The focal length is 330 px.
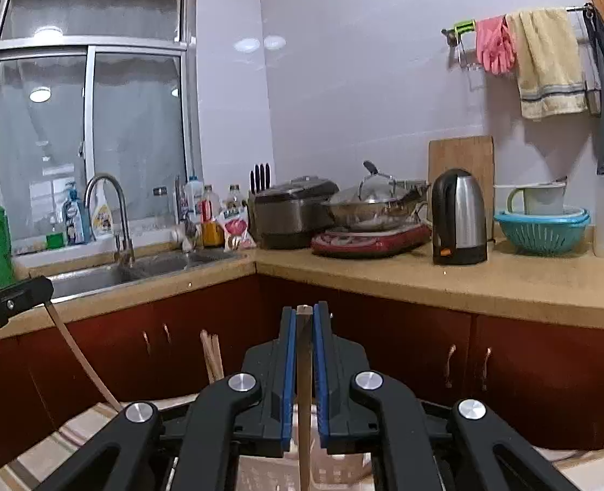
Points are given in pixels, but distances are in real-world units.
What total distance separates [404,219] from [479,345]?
1.720 feet

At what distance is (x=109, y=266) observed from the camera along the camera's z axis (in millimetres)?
1188

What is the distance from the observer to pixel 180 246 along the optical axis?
146.6 centimetres

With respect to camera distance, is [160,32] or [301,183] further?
[160,32]

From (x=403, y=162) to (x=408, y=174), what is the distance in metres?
0.054

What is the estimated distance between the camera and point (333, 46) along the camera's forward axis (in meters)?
1.395

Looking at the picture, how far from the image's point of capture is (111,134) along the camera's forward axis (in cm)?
140.9

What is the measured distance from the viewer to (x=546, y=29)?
2.111ft

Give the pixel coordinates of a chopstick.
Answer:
[303, 438]

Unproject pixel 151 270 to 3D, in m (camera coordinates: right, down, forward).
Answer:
(-0.527, 0.090, 1.082)

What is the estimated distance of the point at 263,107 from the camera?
70.80 inches

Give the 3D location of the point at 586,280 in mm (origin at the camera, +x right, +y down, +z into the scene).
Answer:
(590, 80, 500)

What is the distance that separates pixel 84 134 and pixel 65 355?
1064 mm

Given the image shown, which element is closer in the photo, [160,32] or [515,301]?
[515,301]

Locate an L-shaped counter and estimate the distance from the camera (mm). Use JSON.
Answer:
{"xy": [492, 286], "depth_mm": 588}

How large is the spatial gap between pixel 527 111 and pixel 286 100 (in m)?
1.255

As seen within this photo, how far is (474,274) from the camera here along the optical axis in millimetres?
675

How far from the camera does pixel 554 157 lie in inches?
32.30

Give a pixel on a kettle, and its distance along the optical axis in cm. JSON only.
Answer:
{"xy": [458, 218], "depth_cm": 73.6}

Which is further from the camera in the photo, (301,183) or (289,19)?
(289,19)
